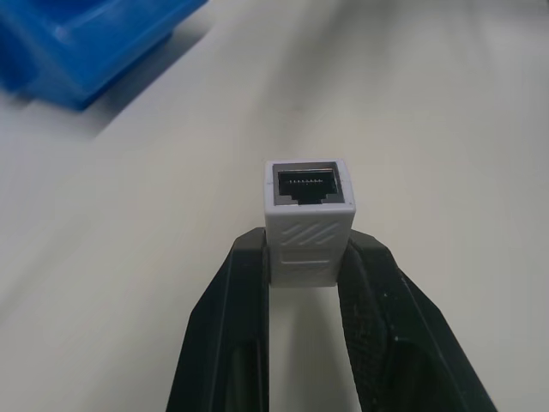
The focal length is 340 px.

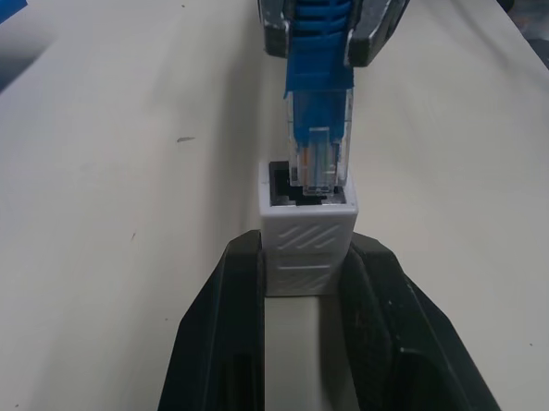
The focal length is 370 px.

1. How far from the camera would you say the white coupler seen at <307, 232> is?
It's roughly 7.8 centimeters from the lens.
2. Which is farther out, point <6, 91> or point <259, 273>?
Point <6, 91> is the farther one.
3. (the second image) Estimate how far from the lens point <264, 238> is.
Point <264, 238> sits about 8.0 centimeters away.
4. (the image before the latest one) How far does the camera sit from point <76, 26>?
Somewhere near 14.7 centimeters.
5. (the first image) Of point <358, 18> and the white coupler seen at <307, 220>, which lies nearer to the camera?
It's the white coupler seen at <307, 220>.
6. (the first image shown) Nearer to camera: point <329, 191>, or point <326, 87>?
Point <329, 191> is closer.
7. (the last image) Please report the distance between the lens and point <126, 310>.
The depth is 9.5 centimeters.
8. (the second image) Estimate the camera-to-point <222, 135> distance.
14.2 centimeters or so.
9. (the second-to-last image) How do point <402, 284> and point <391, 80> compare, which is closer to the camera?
Point <402, 284> is in front.
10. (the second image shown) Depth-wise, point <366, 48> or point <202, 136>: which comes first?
That's point <366, 48>.
